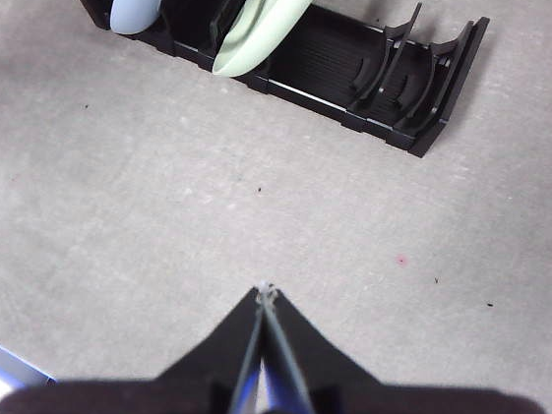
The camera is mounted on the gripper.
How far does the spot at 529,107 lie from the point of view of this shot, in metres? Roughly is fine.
0.48
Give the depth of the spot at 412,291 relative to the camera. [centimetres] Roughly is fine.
43
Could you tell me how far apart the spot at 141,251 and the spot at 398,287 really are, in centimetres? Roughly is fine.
26
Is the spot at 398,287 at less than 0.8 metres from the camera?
yes
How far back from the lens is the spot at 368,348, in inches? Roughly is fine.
17
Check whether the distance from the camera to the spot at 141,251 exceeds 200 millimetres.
yes
